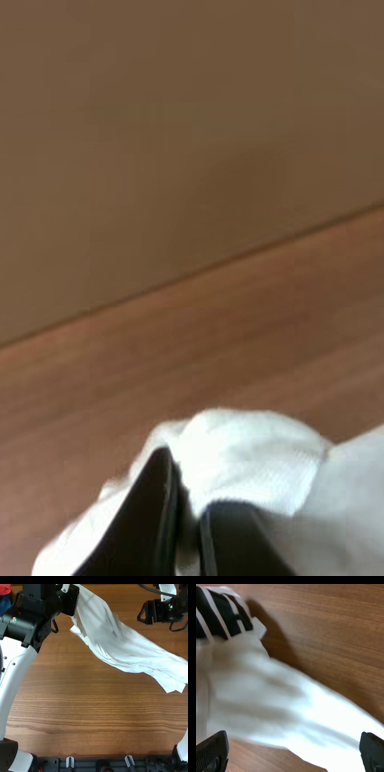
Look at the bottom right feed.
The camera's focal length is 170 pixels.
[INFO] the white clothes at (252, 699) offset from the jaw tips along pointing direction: 184 millimeters
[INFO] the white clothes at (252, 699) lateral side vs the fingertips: left
